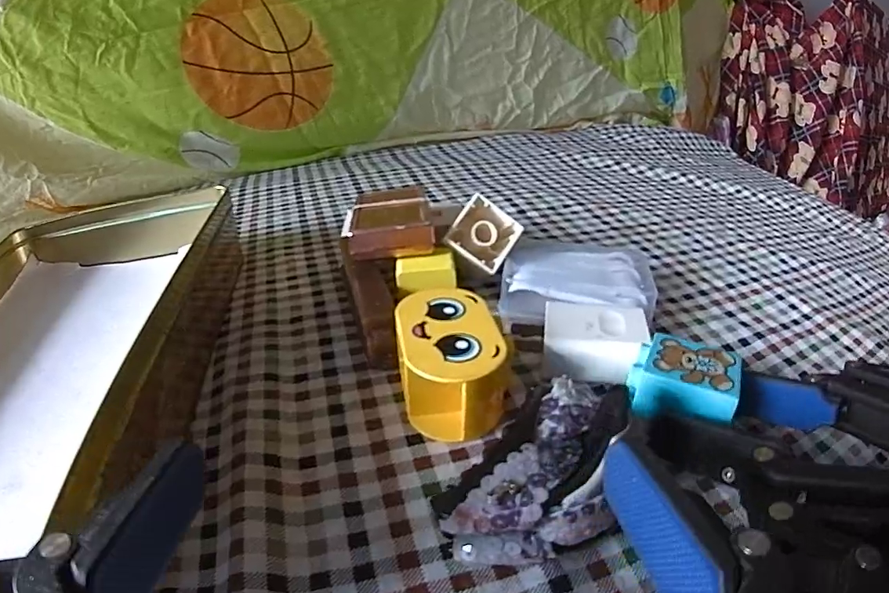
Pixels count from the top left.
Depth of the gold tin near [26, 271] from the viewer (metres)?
Around 0.293m.
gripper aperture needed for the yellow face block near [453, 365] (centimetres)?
Maybe 3.9cm.
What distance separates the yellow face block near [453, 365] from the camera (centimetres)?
The camera is 16.3cm from the yellow face block near [453, 365].
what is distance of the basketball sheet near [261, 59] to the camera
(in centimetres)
42.3cm from the camera.
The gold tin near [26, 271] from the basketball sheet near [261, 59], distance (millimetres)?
I'd say 299mm.
